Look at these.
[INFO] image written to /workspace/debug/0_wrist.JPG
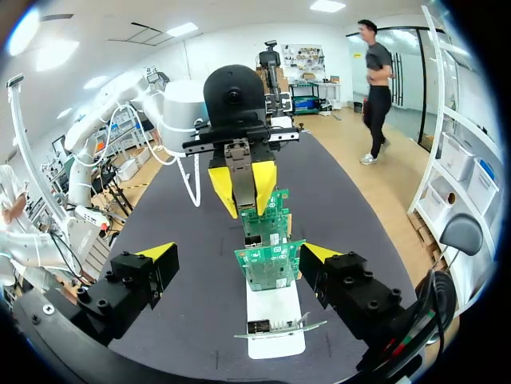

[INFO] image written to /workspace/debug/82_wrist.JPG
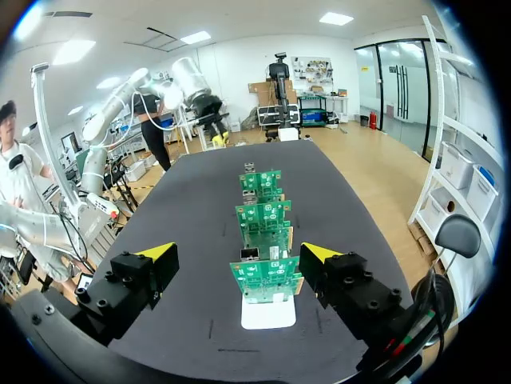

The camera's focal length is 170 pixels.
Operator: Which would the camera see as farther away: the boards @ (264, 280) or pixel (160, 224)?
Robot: pixel (160, 224)
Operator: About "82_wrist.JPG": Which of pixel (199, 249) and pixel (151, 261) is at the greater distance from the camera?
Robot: pixel (199, 249)
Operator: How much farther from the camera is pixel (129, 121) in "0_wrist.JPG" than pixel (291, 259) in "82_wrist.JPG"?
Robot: 3.54m
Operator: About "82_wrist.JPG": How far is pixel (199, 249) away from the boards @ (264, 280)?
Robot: 0.22m
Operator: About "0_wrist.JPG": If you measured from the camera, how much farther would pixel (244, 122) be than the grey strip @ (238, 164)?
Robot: 0.08m
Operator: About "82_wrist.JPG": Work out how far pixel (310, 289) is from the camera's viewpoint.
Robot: 0.22m
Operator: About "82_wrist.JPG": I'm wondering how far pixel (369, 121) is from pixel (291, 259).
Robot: 4.79m
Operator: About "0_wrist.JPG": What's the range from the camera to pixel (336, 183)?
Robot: 0.41m
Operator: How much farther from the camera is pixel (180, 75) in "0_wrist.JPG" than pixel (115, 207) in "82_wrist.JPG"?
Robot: 2.63m
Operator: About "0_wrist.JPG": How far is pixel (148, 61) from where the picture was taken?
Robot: 2.83m
